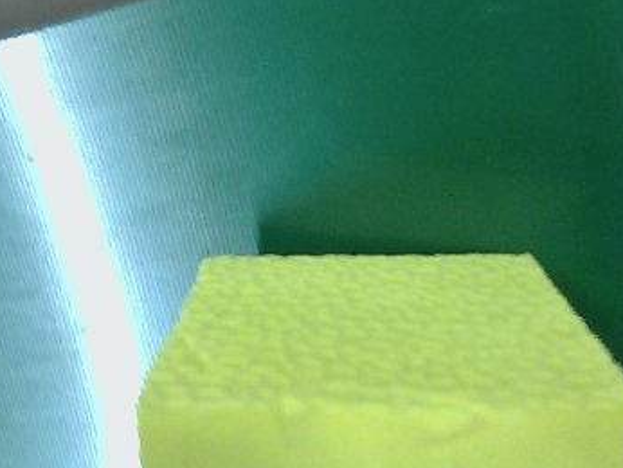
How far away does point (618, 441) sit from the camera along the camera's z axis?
0.103 meters

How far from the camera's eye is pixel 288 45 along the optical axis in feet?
0.504

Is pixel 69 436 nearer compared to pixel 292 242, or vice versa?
pixel 292 242

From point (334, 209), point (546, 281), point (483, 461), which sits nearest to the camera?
point (483, 461)

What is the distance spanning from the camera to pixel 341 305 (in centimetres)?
13.0

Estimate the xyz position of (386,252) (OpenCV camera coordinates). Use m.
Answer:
(0.014, 0.004, 0.161)

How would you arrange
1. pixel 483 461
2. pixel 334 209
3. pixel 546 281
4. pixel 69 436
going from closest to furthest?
1. pixel 483 461
2. pixel 546 281
3. pixel 334 209
4. pixel 69 436

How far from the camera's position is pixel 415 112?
152mm

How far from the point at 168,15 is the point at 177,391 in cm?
8.1

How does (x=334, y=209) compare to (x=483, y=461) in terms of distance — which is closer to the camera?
(x=483, y=461)

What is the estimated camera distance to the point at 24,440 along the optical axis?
0.189m

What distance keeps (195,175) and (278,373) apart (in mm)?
65

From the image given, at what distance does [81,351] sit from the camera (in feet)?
0.592

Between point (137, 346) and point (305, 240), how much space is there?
44 mm

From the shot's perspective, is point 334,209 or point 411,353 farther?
point 334,209

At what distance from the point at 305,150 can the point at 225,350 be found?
0.178 ft

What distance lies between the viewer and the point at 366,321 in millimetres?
125

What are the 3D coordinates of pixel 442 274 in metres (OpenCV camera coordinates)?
(0.022, 0.007, 0.143)

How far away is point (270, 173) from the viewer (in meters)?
0.161

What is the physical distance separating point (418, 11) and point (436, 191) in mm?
33

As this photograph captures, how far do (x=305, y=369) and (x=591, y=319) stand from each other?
69mm

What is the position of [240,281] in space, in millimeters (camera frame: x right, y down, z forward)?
(-12, 8, 139)

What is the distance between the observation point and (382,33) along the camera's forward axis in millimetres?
149
